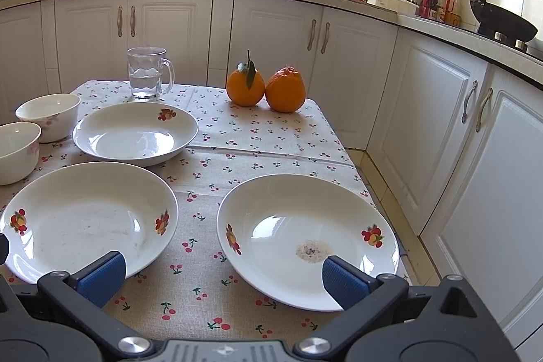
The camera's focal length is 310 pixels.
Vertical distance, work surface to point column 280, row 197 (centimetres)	1.7
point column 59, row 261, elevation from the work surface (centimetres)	0.0
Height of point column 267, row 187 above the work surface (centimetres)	2.6
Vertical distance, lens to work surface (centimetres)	21.6
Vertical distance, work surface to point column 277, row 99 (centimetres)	2.9
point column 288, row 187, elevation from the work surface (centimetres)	2.5
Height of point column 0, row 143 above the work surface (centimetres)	3.0
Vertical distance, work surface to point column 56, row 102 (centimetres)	3.9
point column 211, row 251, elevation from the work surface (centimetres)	0.0
